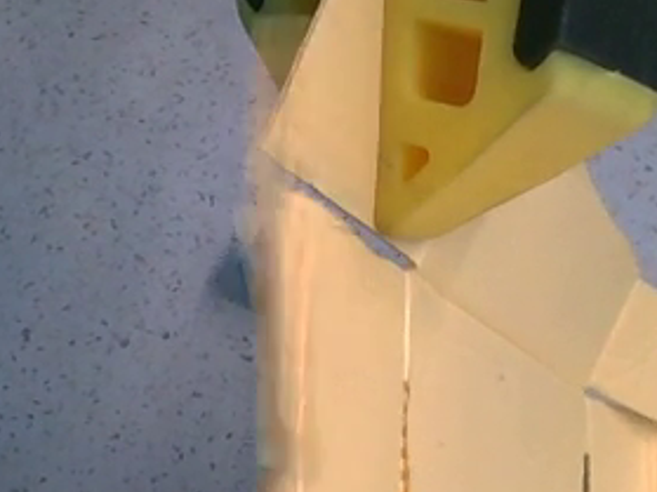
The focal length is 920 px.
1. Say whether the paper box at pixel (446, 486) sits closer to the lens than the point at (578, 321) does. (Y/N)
Y.
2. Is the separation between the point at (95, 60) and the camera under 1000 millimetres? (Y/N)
Y.
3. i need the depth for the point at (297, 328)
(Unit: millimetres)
About 113 millimetres.
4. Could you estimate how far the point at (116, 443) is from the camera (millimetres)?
About 346 millimetres.
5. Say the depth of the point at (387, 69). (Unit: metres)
About 0.125 metres.
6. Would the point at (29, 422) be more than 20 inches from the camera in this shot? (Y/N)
N.
